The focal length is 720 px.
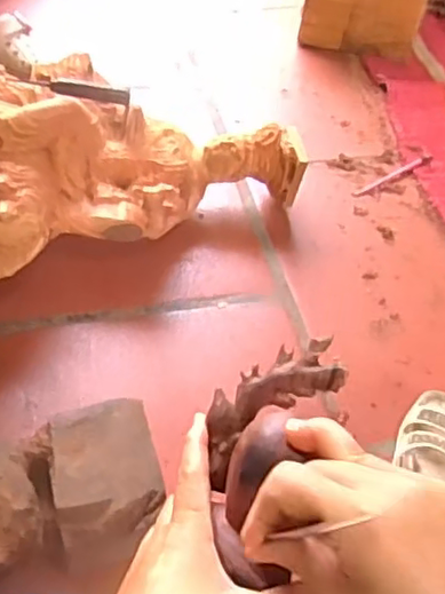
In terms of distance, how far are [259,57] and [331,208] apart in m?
0.428

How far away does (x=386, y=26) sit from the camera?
135.0 centimetres

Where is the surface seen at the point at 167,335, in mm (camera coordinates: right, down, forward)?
(-71, 50, 915)

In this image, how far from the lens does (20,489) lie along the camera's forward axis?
2.156 feet

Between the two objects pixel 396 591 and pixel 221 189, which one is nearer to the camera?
pixel 396 591

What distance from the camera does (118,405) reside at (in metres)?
0.717

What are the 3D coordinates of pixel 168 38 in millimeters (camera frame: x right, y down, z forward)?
(-105, -500, 1382)

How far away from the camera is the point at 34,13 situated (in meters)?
1.359

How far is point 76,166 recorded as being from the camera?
916 millimetres

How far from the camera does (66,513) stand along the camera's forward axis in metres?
0.646

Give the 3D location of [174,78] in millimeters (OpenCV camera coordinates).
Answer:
(-88, -396, 1295)

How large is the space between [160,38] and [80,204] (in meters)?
0.601

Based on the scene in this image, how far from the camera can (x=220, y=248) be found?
3.352 ft

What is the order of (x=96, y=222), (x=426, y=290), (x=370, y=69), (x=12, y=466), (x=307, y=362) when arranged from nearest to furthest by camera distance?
(x=307, y=362) → (x=12, y=466) → (x=96, y=222) → (x=426, y=290) → (x=370, y=69)

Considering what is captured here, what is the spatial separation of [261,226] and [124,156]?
22.8cm

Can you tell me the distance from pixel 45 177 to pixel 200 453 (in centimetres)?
59.4

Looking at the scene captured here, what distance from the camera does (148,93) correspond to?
4.108 feet

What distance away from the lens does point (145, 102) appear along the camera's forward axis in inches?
48.51

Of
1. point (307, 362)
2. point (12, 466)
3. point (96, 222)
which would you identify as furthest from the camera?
point (96, 222)

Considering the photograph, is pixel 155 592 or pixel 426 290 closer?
pixel 155 592

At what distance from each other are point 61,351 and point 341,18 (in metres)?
0.850

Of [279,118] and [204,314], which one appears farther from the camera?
[279,118]

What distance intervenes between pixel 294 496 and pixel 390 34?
124.2cm
